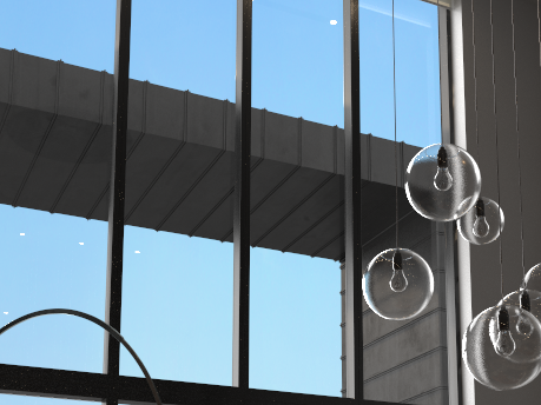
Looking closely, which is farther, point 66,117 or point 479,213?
point 66,117

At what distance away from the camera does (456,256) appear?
7.82m

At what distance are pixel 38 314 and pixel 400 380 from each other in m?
3.46

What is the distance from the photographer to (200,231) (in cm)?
719

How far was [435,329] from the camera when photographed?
7645mm

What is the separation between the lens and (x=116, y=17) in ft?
24.7

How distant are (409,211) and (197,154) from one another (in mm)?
1673

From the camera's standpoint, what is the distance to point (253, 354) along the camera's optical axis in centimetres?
700

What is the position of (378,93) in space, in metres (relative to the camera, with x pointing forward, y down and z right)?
(8.20, -0.82, 0.84)

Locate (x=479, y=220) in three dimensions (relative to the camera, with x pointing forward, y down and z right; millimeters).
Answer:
(3564, 56, 715)

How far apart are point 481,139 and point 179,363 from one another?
3001 mm

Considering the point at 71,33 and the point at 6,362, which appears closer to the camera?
the point at 6,362

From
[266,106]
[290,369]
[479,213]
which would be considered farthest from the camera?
[266,106]

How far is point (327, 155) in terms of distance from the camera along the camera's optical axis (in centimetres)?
781

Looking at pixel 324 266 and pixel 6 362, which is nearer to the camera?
pixel 6 362

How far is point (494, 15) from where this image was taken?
8589 mm

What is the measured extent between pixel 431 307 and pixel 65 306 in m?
2.70

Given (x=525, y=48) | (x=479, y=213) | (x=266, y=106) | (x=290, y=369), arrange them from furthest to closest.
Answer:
(x=525, y=48) → (x=266, y=106) → (x=290, y=369) → (x=479, y=213)

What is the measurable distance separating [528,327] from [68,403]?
4.26 meters

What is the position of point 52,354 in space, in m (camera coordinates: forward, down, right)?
(6.48, 0.94, -1.34)

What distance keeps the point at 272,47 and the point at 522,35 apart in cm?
214

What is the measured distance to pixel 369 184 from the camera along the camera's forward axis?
787 centimetres

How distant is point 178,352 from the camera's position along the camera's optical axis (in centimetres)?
680
